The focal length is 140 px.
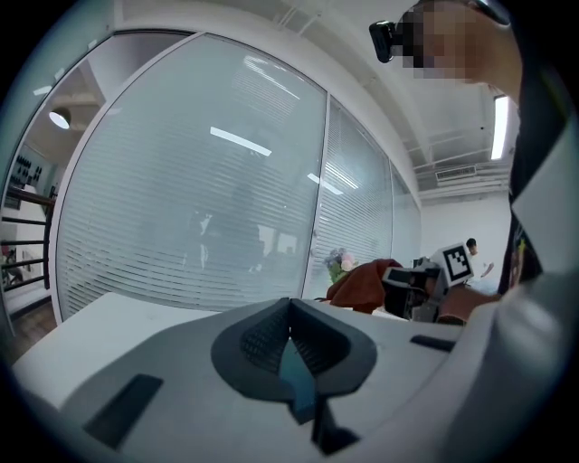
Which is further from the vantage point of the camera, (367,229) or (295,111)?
(367,229)

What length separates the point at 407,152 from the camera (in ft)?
8.194

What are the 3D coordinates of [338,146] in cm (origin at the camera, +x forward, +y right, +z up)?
(86.6, 35.4, 60.8)

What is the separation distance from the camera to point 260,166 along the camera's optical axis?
550mm

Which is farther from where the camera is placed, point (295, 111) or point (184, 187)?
point (295, 111)

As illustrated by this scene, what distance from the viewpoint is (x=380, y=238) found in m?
1.137

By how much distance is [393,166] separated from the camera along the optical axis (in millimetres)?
1626

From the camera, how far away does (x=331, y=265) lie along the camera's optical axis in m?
0.602

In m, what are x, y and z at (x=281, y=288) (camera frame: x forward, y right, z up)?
(0.579, -0.035, -0.260)

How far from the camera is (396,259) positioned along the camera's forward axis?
1431mm

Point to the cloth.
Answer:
(362, 283)

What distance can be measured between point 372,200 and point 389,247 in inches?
23.69

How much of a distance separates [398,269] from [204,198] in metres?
0.575

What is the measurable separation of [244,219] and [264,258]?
0.578 ft

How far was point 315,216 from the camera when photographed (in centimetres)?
68.3

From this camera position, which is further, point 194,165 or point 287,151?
point 287,151

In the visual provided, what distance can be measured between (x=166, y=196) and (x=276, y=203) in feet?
1.395

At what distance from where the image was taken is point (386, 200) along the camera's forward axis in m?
1.292
